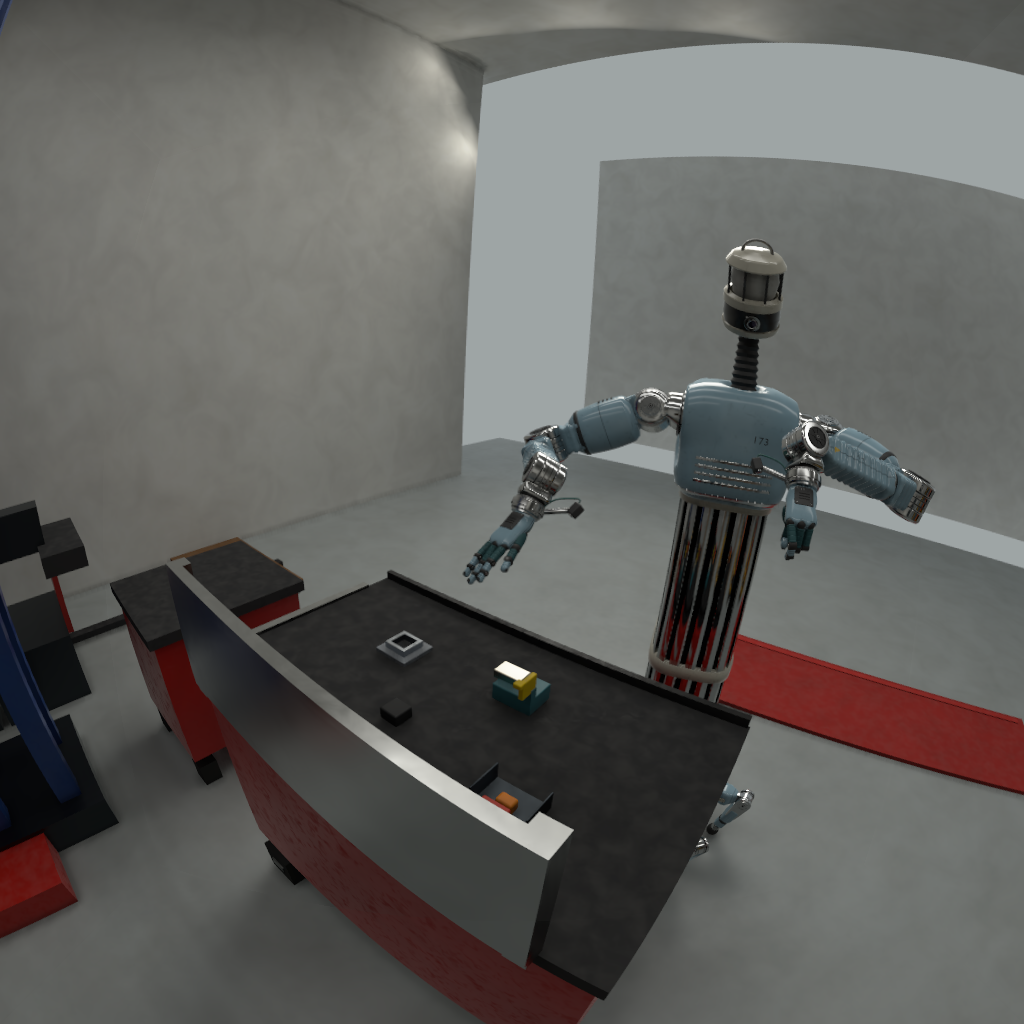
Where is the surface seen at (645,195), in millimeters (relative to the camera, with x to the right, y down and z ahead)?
(2127, -5042, 7063)

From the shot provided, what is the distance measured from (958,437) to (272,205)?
834.8cm

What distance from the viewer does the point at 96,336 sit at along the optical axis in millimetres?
2473

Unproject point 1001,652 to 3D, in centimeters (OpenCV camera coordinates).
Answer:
(359.3, 103.1, 252.2)

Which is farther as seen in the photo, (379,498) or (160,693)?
(379,498)

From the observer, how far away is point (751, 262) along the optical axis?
0.935 meters

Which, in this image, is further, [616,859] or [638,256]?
[638,256]

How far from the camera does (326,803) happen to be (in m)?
0.682

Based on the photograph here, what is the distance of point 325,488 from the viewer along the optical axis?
4424mm

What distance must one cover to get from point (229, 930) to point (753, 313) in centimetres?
221.8

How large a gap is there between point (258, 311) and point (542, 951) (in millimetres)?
4097

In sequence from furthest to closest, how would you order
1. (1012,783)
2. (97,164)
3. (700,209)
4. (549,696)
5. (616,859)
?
(700,209)
(97,164)
(1012,783)
(549,696)
(616,859)

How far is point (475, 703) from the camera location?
107.1cm

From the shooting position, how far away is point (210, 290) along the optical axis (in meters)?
3.061

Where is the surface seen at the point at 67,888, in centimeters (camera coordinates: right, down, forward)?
(-144.0, 122.0, 91.9)

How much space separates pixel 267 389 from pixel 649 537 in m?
3.398

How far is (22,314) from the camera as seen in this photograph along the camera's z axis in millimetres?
1999

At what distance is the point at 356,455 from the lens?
4.629 meters

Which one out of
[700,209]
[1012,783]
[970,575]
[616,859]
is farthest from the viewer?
[700,209]

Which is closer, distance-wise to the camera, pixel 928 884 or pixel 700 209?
pixel 928 884

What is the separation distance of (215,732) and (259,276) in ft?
10.599

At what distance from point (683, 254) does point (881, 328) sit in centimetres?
317.3

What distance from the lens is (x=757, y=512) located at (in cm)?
116.9
